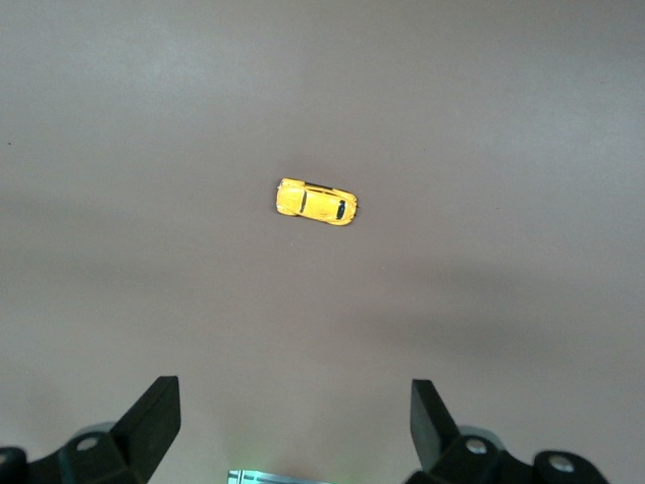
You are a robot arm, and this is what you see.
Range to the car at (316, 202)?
51 cm
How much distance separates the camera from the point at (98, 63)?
51 cm
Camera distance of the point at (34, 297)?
59 cm
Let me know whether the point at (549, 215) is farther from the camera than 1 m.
nope
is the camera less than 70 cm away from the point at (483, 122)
yep
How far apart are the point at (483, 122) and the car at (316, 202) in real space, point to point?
24 cm
